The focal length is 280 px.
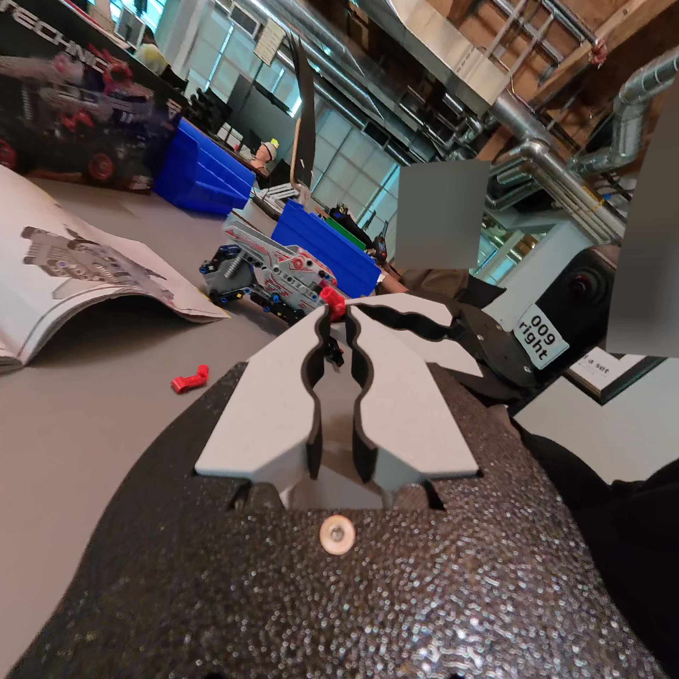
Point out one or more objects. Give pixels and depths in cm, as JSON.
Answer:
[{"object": "grey table", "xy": [92, 441], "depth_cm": 13.1}]

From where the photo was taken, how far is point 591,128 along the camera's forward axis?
3199mm

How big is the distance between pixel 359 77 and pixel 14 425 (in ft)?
21.381

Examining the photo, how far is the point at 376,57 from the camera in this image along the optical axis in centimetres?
455.9

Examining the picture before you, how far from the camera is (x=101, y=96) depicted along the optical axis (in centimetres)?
28.0

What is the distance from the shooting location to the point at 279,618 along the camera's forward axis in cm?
4.1

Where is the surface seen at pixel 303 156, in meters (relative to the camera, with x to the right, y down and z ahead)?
(-0.149, -0.765, 1.190)

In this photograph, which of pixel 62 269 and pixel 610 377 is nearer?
pixel 62 269

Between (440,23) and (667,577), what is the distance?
416.7 cm

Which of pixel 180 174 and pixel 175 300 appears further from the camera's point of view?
pixel 180 174

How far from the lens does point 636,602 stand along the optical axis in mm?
165

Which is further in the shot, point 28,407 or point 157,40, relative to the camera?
point 157,40

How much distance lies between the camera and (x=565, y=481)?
249 millimetres

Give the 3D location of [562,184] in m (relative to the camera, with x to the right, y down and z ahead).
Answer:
(2.300, -1.601, 2.934)

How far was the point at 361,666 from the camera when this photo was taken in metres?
0.037

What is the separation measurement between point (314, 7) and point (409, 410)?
6.788 meters

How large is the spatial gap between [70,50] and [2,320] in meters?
0.260

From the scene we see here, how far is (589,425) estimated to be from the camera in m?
2.352
